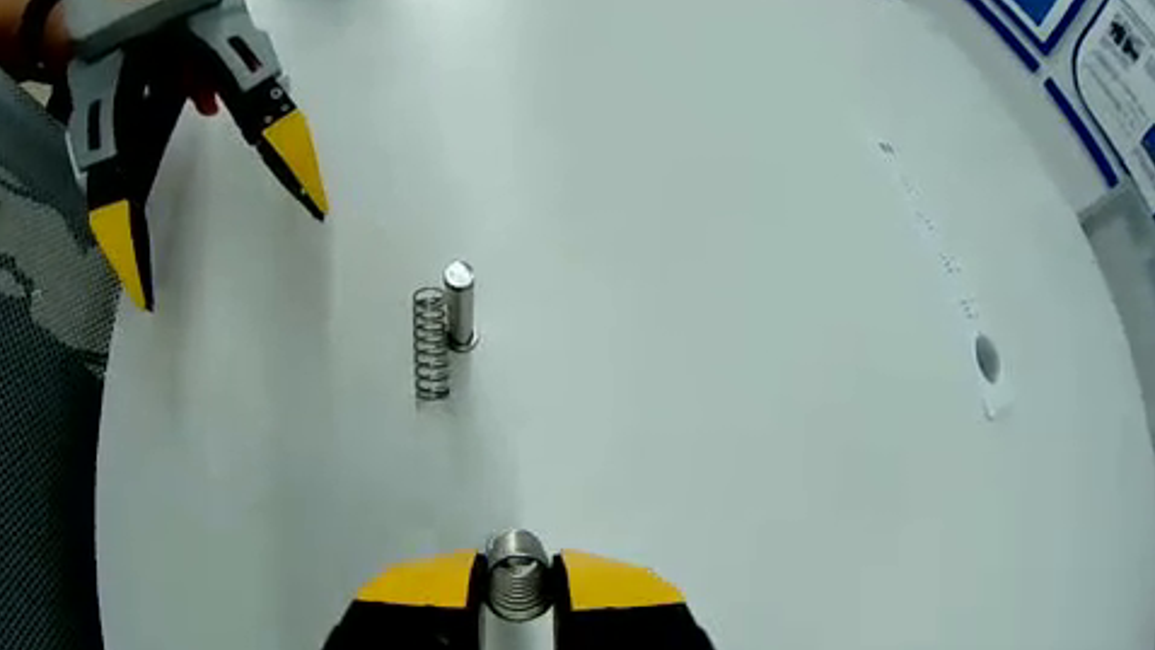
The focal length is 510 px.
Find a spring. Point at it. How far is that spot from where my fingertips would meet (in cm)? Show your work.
Where the fingertips would meet: at (536, 549), depth ≈ 12.5 cm
Spring: at (428, 308), depth ≈ 23.5 cm
Ahead = object depth - fingertip depth = 23.5 - 12.5 = 11.0 cm
Right of the fingertips ≈ -4.7 cm
Down from the fingertips ≈ -6.6 cm
Total distance = √(ahead² + right² + down²) = √(11.0² + (-4.7)² + (-6.6)²) = 13.7 cm
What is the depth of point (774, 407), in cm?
24.0
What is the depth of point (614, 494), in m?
0.214
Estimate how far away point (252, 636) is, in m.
0.166
